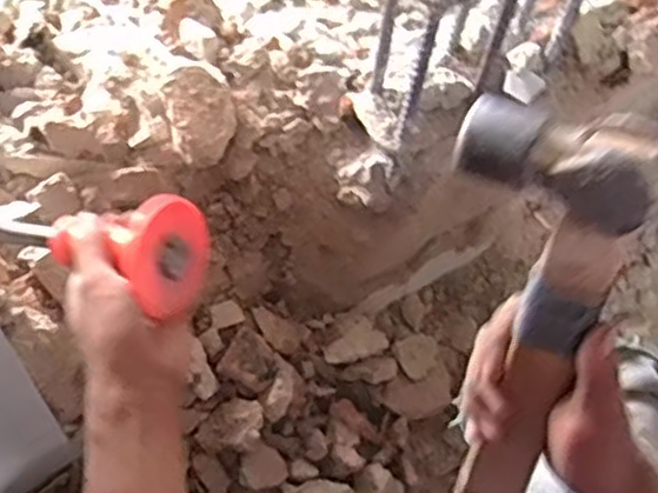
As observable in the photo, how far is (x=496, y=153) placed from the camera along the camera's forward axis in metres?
0.337

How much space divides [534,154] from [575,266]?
6.1cm

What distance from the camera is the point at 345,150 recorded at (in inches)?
31.51

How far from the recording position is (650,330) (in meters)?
0.972

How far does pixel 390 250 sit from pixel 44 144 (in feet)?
1.238

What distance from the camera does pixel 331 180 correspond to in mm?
815

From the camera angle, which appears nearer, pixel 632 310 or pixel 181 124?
pixel 181 124

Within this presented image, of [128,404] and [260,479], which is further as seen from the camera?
[260,479]

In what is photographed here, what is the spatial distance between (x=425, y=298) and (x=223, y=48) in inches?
14.84

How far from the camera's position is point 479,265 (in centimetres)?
98.2

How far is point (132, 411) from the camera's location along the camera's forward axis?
457 millimetres

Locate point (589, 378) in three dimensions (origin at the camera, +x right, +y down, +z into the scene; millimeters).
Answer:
(125, 63, 391)

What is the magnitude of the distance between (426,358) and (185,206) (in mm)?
455

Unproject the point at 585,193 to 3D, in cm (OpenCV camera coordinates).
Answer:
(10.4, -2.2, 32.6)

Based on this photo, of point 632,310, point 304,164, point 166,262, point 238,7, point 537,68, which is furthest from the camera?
point 238,7

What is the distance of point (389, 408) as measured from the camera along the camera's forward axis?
0.866 meters

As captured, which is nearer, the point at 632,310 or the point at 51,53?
the point at 51,53

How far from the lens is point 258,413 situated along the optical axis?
0.792m

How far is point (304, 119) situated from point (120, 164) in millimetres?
187

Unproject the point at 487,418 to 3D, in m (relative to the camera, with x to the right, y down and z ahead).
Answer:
(0.087, 0.094, 0.442)

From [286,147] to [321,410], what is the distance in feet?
0.907

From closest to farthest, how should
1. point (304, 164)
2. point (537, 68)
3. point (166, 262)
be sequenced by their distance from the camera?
1. point (166, 262)
2. point (537, 68)
3. point (304, 164)

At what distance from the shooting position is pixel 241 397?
0.804m
